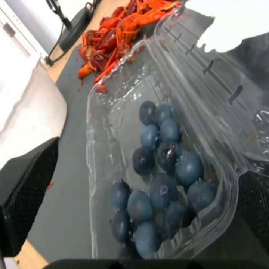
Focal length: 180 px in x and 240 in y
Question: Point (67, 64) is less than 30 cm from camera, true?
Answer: no

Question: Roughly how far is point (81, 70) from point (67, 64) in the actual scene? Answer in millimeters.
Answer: 174 mm

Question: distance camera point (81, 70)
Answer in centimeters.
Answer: 37.7 cm

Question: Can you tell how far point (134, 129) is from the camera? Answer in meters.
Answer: 0.218 m

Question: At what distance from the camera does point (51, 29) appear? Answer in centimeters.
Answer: 92.3 cm

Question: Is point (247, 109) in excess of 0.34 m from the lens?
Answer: no

